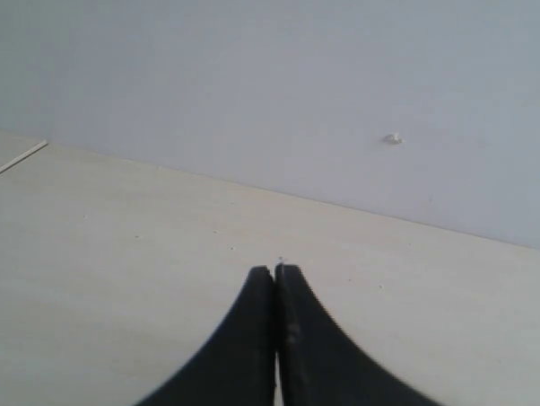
Of the two, pixel (13, 14) and pixel (397, 322), the farther is pixel (13, 14).
The z-distance from the camera to pixel (94, 374) is 33.8cm.
Looking through the camera, pixel (387, 70) is about 58.7cm away.
Straight-line distance, pixel (94, 374) to pixel (387, 70): 48.8cm.
The distance between the camera and pixel (301, 83) comes out to 60.5cm.
The scene depth at pixel (106, 387) is 33.0cm.
The camera is separated from pixel (336, 73) by 59.5cm.
